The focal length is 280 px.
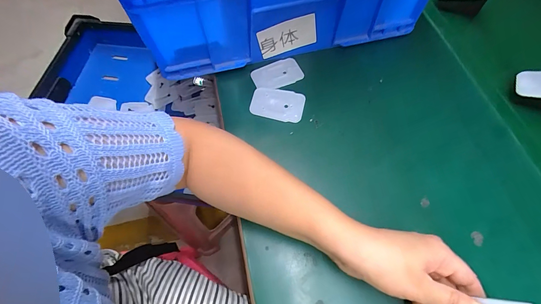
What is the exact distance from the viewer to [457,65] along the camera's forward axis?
392 millimetres

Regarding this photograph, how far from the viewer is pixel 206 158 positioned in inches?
10.95

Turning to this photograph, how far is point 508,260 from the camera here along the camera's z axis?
0.283 metres

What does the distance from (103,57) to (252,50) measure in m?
0.655

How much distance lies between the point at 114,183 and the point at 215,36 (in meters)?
0.230

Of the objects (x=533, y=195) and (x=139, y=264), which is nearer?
(x=533, y=195)

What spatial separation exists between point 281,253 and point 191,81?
56.9 cm

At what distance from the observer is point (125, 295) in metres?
0.357

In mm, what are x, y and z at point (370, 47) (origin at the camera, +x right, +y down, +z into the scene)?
(149, -155, 415)

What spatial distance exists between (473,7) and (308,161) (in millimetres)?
363

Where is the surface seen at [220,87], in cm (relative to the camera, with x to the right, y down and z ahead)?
(-7.0, -9.0, 39.0)

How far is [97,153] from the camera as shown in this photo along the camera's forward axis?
0.645ft

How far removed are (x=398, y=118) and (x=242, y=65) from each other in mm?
221

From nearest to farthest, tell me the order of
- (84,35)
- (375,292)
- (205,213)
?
(375,292)
(84,35)
(205,213)

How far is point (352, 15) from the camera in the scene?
0.364 m

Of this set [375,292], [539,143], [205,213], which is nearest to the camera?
[375,292]

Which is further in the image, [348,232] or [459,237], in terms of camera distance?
[459,237]

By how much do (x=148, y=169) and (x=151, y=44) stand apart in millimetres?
188

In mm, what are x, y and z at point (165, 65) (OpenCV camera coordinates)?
(-139, -115, 370)

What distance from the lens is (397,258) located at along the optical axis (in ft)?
0.697

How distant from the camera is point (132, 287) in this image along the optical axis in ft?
1.216

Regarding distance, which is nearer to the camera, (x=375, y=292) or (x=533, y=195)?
(x=375, y=292)

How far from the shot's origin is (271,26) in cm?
35.9
